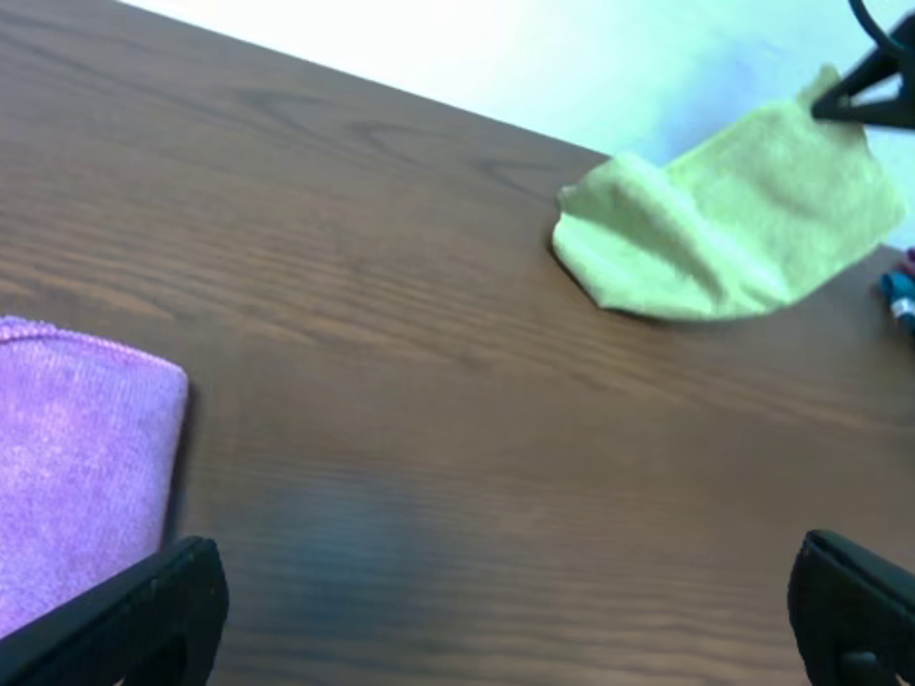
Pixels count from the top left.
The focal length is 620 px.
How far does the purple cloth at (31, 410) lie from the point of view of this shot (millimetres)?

around 219 millimeters

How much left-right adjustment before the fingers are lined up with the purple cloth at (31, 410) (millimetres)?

left: 166 millimeters

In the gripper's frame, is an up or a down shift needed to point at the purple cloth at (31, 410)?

down

